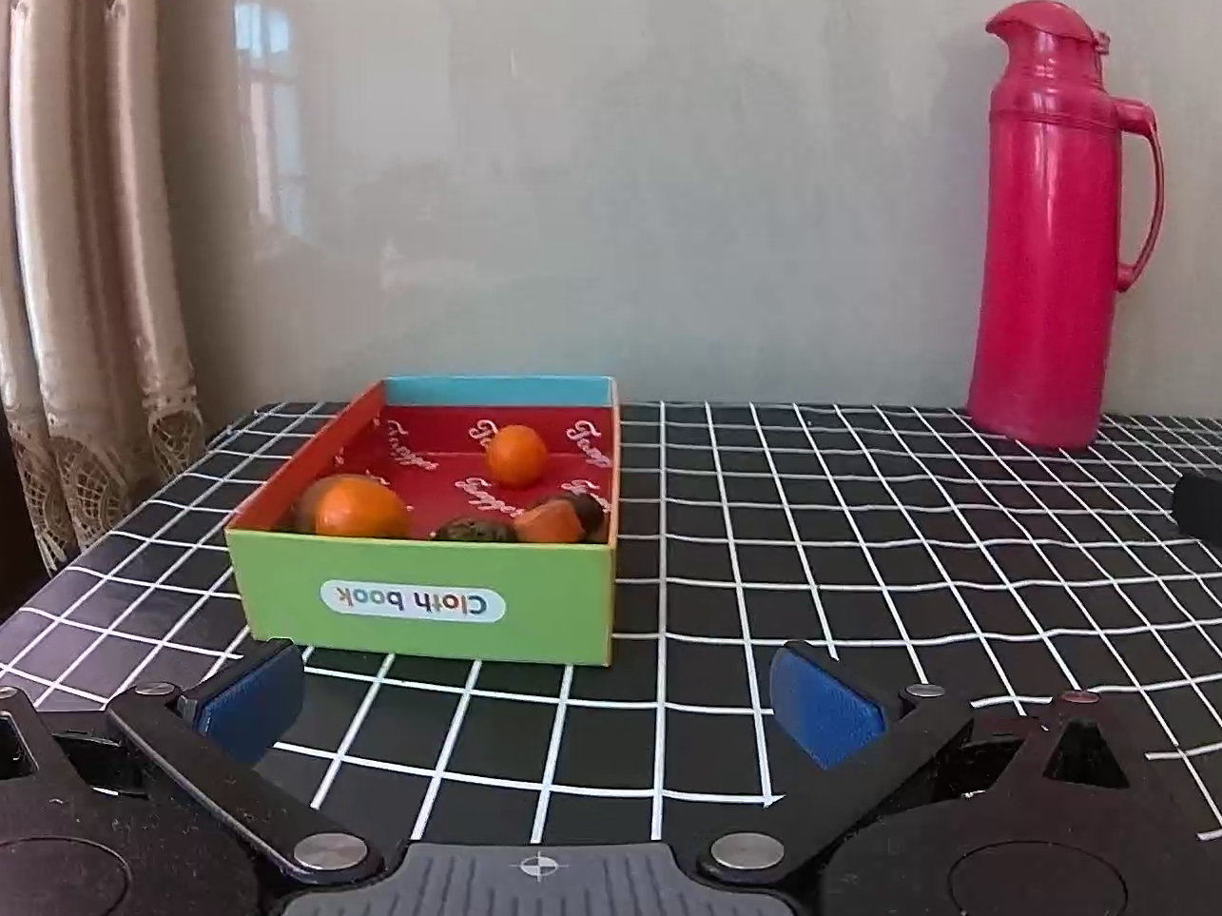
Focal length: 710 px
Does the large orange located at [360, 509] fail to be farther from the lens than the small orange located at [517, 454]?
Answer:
Yes.
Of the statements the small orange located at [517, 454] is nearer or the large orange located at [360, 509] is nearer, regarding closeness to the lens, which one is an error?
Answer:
The small orange is nearer.
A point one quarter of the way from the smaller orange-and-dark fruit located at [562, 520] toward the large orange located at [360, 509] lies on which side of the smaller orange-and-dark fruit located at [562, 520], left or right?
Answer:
Left.
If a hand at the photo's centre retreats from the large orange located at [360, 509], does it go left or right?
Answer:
Right.
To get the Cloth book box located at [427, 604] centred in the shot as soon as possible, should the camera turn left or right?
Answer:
Left.
